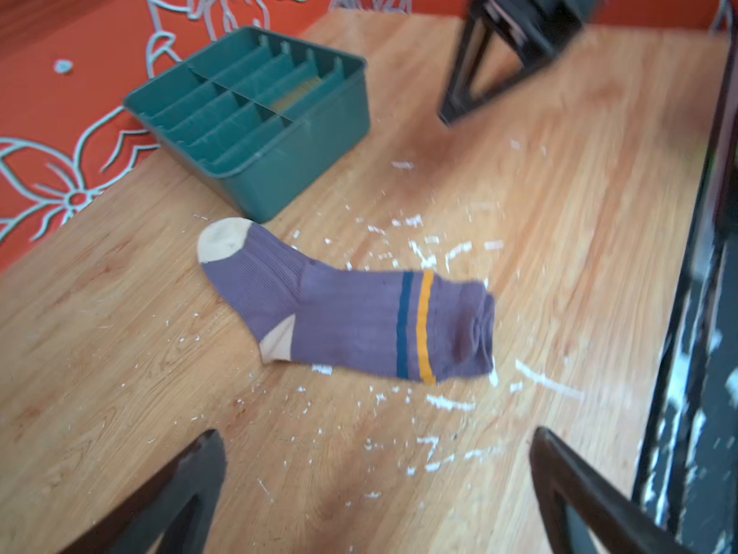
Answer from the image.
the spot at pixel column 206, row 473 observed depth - 0.09m.
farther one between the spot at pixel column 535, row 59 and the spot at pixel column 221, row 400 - The spot at pixel column 221, row 400.
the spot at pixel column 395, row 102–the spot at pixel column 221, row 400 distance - 0.43m.
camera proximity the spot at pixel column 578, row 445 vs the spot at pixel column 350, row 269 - The spot at pixel column 578, row 445.
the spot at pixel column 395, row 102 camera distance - 0.47m.
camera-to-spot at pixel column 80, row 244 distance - 0.43m.
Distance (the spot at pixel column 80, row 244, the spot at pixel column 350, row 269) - 0.40m.
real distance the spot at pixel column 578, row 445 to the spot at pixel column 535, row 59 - 0.24m.
